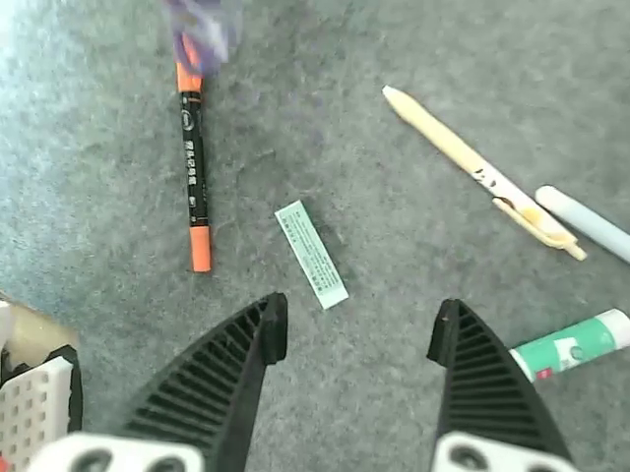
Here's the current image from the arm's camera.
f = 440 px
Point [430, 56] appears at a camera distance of 0.252 metres.
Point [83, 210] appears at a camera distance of 0.253 metres.
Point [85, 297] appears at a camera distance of 0.254 metres.
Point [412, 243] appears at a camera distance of 0.252 metres.
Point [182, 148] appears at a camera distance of 0.252 metres.
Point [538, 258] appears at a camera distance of 0.252 metres.
